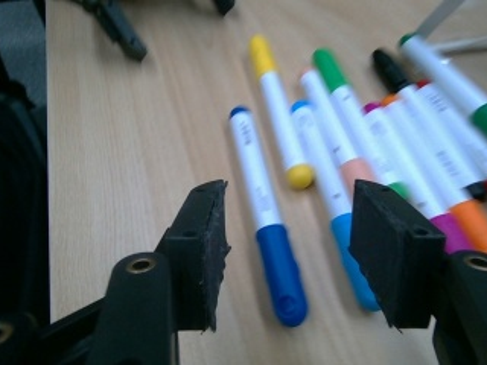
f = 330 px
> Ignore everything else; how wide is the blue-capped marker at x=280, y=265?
0.013 m.
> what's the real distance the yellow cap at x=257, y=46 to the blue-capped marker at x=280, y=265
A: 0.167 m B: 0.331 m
A
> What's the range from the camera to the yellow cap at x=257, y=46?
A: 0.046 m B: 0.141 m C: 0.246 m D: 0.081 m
C
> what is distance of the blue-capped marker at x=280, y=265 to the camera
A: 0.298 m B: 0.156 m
B
